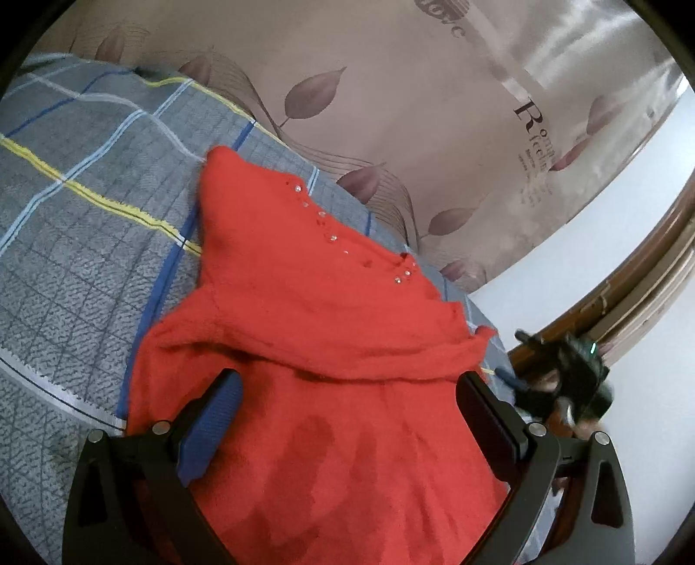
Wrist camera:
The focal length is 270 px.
What is the distance between the camera and the point at (304,284)?

0.175 m.

What is the distance between the camera and the point at (494,213)?

0.404 m.

What is the distance between the camera and the point at (523,373)?

1.086 m.

What is the distance between the camera and the point at (421,149)?

0.325 m.

What is the distance between the camera and the point at (461,430)?

0.222 m.

